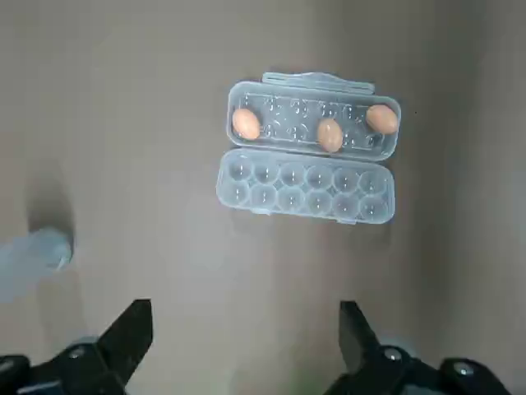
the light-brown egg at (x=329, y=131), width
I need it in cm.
4.2 cm.

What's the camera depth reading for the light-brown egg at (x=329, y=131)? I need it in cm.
54.5 cm.

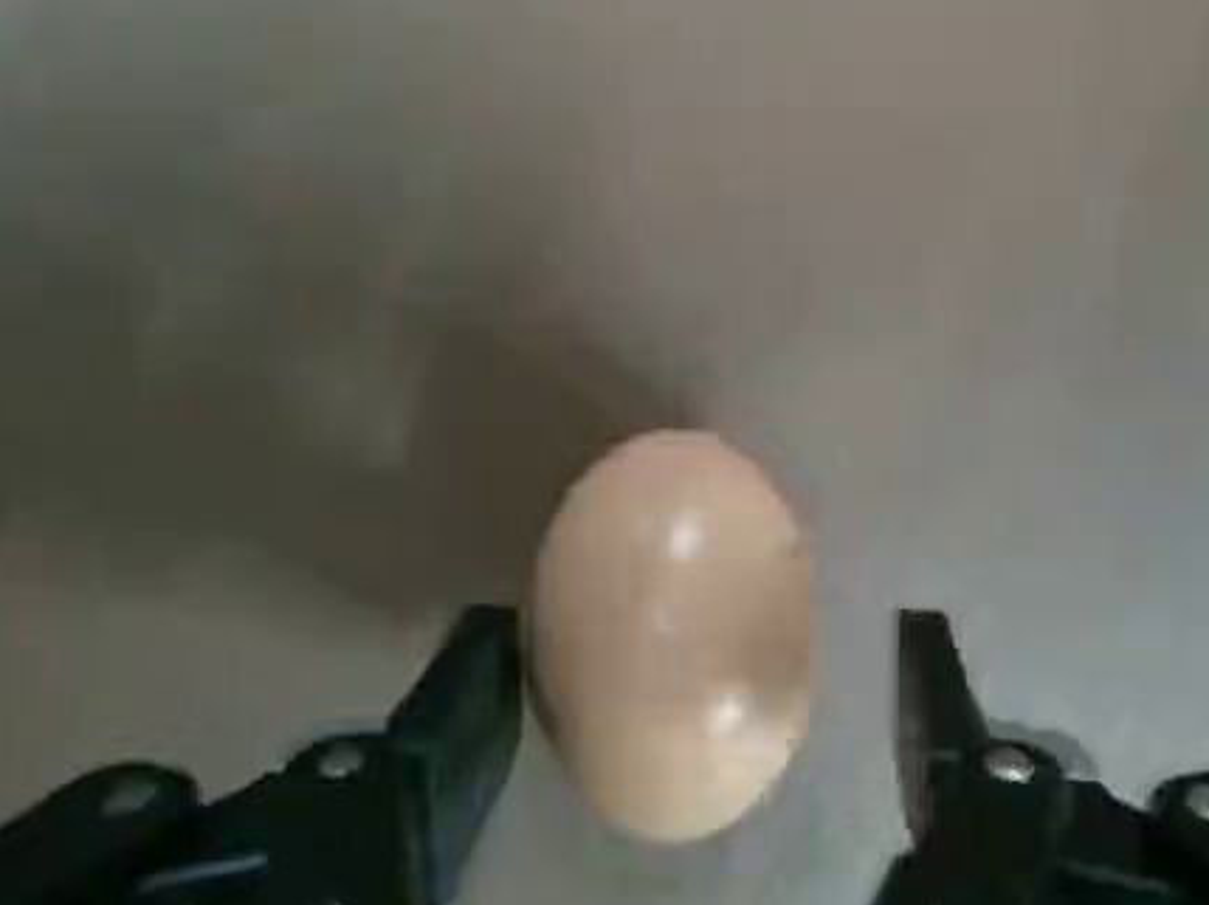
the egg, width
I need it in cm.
3.7 cm.

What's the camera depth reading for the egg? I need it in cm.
13.5 cm.

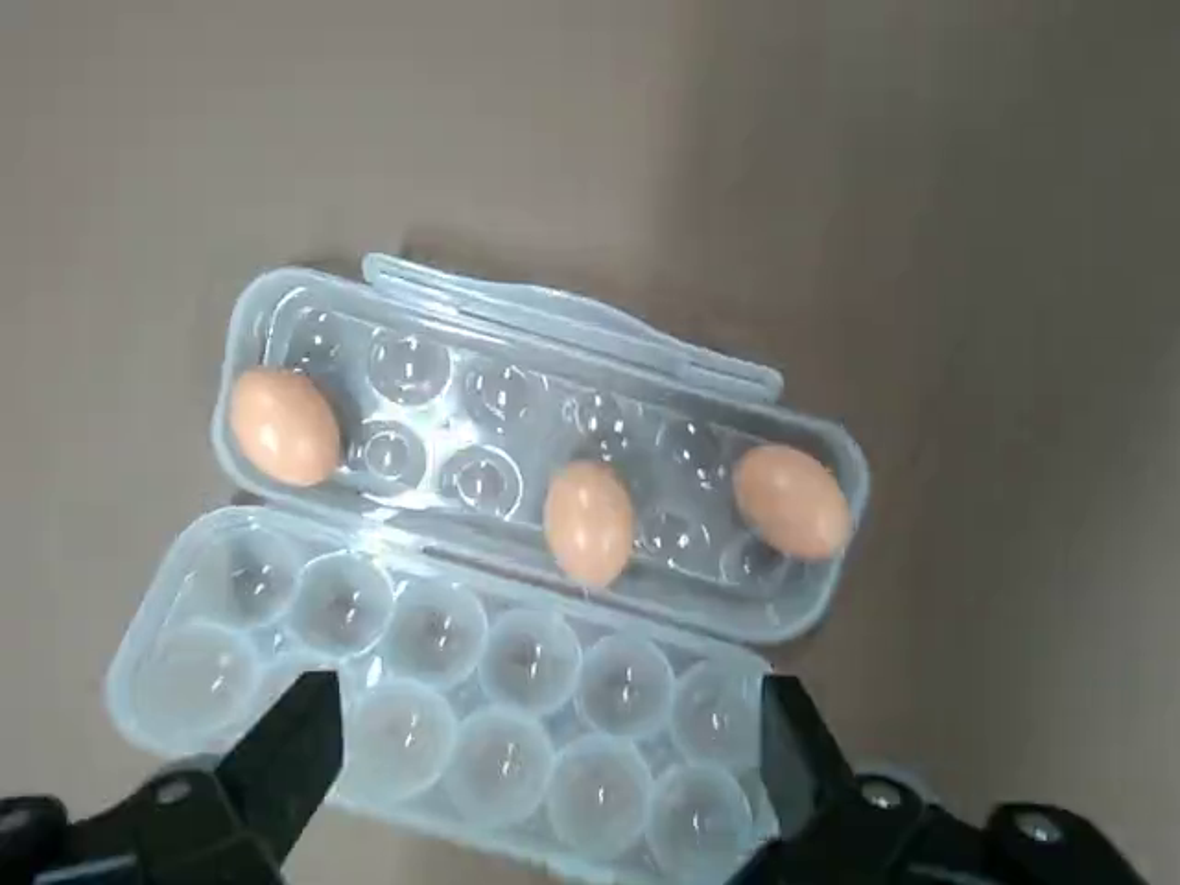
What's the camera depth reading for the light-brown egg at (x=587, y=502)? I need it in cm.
32.0 cm.

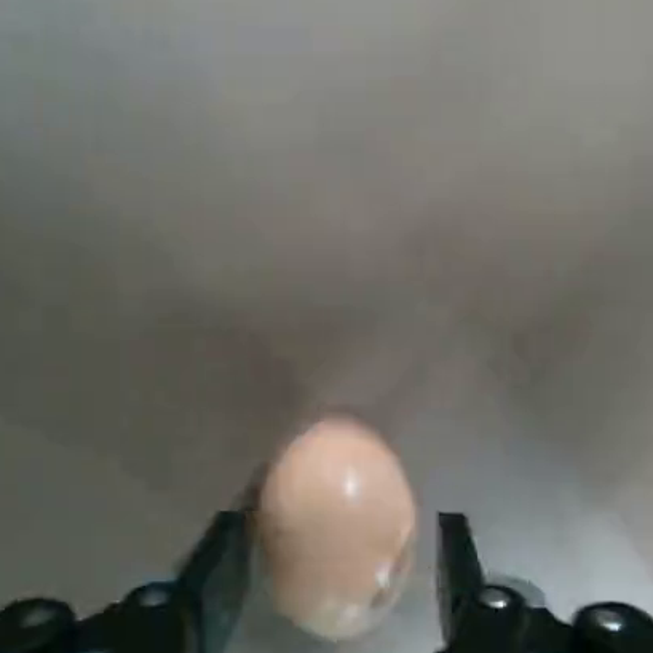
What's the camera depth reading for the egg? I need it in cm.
13.9 cm.

